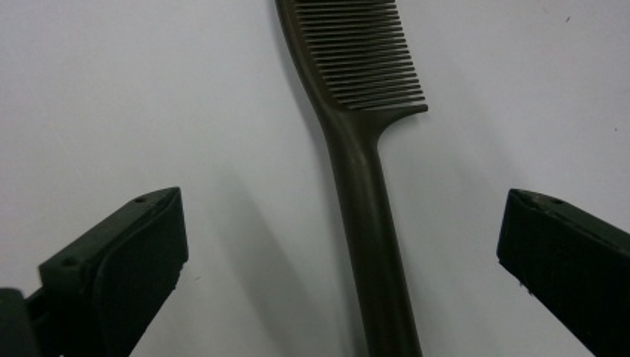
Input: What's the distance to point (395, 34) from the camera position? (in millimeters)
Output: approx. 137 millimeters
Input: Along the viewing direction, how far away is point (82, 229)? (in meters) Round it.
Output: approx. 0.12 meters
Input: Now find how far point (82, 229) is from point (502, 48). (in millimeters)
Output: approx. 191 millimeters
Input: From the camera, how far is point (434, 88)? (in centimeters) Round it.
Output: approx. 14 centimeters
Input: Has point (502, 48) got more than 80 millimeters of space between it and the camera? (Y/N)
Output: Y
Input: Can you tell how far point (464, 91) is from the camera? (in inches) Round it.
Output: approx. 6 inches
